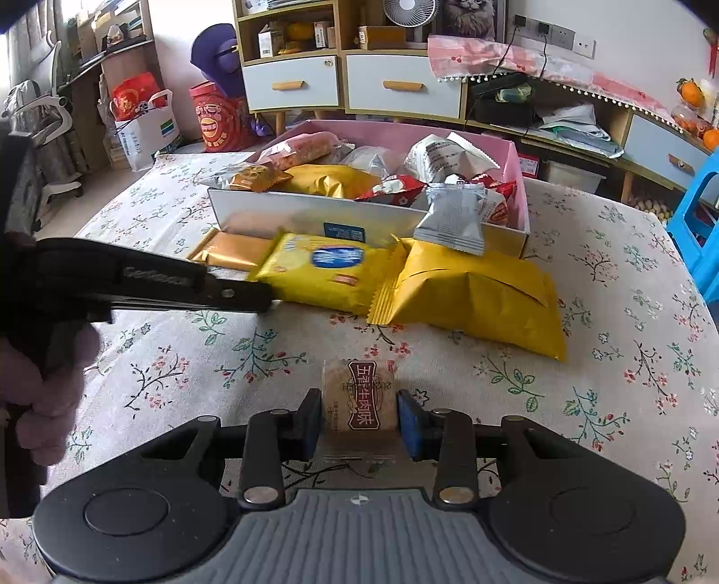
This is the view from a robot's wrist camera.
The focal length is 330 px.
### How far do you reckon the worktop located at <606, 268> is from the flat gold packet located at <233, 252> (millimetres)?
Around 319 mm.

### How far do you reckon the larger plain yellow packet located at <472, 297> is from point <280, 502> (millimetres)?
Around 144 mm.

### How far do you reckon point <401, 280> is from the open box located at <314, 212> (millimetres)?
Around 91 mm.

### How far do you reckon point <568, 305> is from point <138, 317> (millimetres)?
Around 327 mm.

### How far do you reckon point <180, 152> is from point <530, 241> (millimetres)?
Around 1697 mm.

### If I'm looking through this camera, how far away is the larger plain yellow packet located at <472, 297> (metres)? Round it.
Around 0.17 m.

